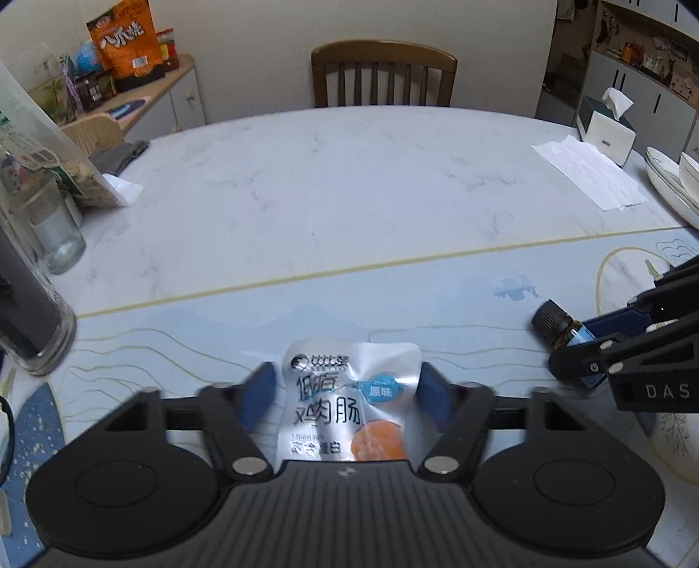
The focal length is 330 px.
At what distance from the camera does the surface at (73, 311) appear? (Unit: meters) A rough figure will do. Somewhere near 0.19 meters.
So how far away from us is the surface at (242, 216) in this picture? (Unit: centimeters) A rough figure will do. Depth: 25 centimeters.
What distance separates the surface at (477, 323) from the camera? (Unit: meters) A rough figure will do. Looks like 0.19 meters.
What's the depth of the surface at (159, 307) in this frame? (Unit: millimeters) About 192 millimeters from the camera.
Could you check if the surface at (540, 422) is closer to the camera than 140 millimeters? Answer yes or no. Yes.
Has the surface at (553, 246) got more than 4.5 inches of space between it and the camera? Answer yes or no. Yes.
